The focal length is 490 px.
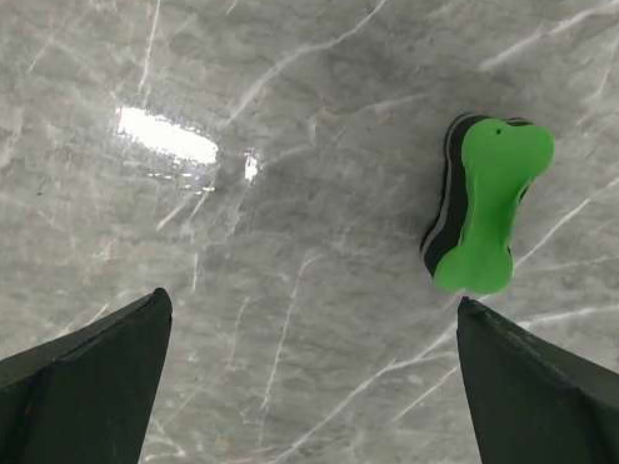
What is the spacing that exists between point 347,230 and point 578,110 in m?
0.108

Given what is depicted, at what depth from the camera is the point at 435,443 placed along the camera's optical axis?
0.274 meters

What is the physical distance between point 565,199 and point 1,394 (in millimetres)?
215

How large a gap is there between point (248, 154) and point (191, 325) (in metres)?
0.092

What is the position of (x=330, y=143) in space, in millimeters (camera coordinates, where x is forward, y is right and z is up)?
(203, 9, 36)

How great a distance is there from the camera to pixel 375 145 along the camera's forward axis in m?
0.204

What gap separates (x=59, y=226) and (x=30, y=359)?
14.0 centimetres

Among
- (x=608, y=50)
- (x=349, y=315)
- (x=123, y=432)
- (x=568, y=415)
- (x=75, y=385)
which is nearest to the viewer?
(x=568, y=415)

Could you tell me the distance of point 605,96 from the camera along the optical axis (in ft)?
0.636

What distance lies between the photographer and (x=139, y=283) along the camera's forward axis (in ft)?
0.761

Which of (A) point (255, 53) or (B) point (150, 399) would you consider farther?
(A) point (255, 53)

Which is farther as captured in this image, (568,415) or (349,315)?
(349,315)

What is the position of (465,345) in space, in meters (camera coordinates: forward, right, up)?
(0.135, 0.044, -0.032)

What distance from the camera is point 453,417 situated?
0.265m

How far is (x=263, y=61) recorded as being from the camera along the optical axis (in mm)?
191

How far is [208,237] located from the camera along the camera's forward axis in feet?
0.727

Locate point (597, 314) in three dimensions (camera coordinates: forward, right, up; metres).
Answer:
(0.237, 0.145, -0.042)

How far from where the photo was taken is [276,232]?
0.220 metres

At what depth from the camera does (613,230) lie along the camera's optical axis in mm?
218

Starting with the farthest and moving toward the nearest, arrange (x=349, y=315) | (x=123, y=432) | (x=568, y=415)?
1. (x=349, y=315)
2. (x=123, y=432)
3. (x=568, y=415)

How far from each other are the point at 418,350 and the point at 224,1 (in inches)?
7.11

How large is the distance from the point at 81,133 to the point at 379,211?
0.419 ft

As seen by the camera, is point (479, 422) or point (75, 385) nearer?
point (75, 385)
